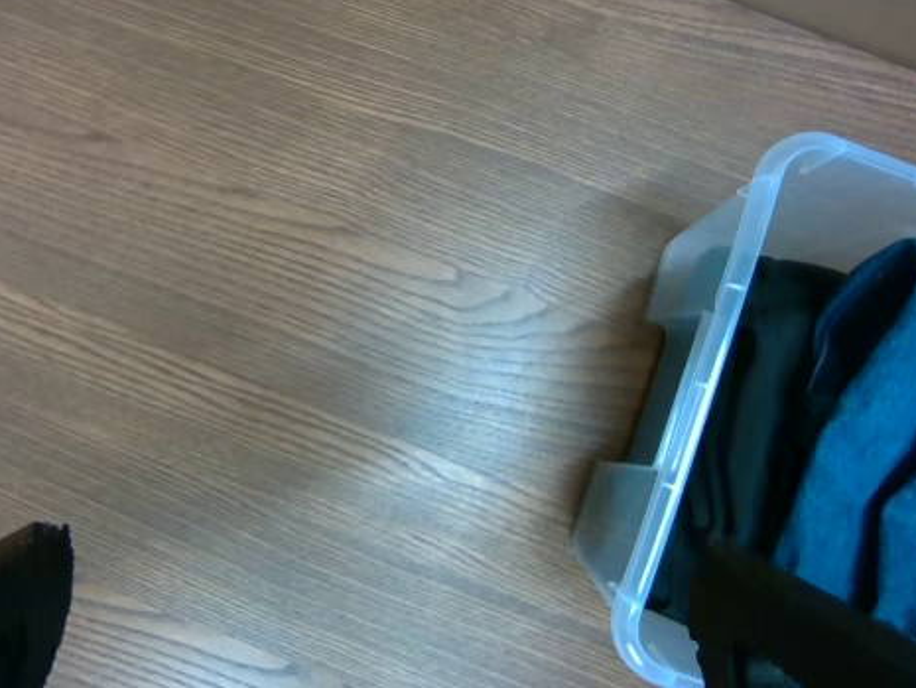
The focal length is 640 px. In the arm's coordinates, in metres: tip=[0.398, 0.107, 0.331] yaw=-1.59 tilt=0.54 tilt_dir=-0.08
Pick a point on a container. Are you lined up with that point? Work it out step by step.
Container: at (836, 198)
Spot straight below the gripper: (356, 426)
Error right in the image: about 0.258 m
Error up in the image: about 0.132 m
Image right, in the arm's axes = (cos(yaw), sin(yaw)) = (cos(-1.59), sin(-1.59)) = (-0.019, -1.000)
Image up, in the arm's axes = (-sin(yaw), cos(yaw)) = (1.000, -0.019)
Move = error right * image right + error up * image up = 0.258 * (-0.019, -1.000) + 0.132 * (1.000, -0.019) = (0.127, -0.261) m
Goal = tip + move = (0.398, 0.107) + (0.127, -0.261) = (0.525, -0.154) m
Distance to move = sqrt(0.127^2 + (-0.261)^2) = 0.290 m
Lined up (within 0.02 m)? 0.290 >= 0.02, so no
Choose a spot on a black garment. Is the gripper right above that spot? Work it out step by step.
Black garment: at (749, 460)
Spot straight below the gripper: (356, 426)
Error right in the image: about 0.199 m
Error up in the image: about -0.008 m
Image right, in the arm's axes = (cos(yaw), sin(yaw)) = (cos(-1.59), sin(-1.59)) = (-0.019, -1.000)
Image up, in the arm's axes = (-sin(yaw), cos(yaw)) = (1.000, -0.019)
Move = error right * image right + error up * image up = 0.199 * (-0.019, -1.000) + (-0.008) * (1.000, -0.019) = (-0.012, -0.199) m
Goal = tip + move = (0.398, 0.107) + (-0.012, -0.199) = (0.386, -0.092) m
Distance to move = sqrt((-0.012)^2 + (-0.199)^2) = 0.199 m
Lined up (within 0.02 m)? 0.199 >= 0.02, so no
